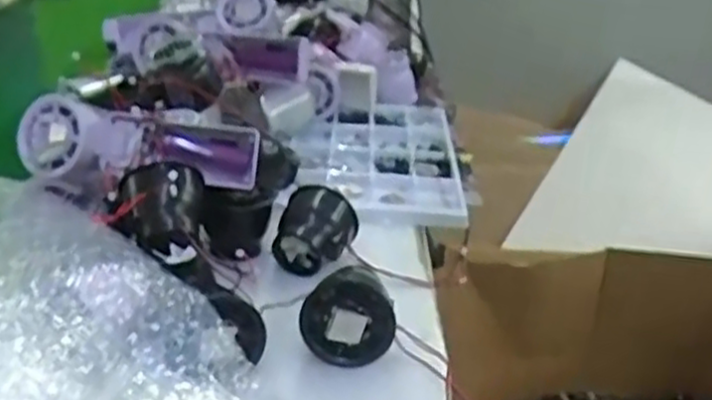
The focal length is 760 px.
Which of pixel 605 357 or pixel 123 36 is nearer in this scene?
pixel 123 36

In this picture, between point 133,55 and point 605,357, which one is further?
point 605,357

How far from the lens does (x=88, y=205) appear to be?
559mm

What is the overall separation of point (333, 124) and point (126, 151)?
285 millimetres

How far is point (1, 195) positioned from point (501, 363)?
0.787m

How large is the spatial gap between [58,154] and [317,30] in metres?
0.499

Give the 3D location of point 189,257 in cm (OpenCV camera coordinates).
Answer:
(-10.8, 3.7, 48.8)

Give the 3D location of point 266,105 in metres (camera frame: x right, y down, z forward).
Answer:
(-0.088, -0.093, 0.746)

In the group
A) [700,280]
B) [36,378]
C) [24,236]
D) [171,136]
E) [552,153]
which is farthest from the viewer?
[552,153]

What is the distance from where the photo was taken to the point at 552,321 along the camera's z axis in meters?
1.078

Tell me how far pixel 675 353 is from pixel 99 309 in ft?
2.988

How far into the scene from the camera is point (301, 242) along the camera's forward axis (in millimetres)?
545

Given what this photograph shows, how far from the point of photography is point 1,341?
369 millimetres

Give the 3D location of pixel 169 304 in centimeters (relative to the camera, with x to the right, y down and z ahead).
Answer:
(-10.4, 5.8, 42.0)

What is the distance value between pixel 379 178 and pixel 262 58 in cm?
17.4

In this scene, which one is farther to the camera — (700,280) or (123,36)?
(700,280)

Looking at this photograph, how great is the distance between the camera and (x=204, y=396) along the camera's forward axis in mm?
364

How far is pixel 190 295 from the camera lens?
425mm

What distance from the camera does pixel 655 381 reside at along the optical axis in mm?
1110

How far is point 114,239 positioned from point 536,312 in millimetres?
737

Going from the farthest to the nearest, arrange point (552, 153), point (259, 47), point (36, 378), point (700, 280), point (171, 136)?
1. point (552, 153)
2. point (700, 280)
3. point (259, 47)
4. point (171, 136)
5. point (36, 378)

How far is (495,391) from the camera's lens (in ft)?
3.673

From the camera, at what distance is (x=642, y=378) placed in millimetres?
1104
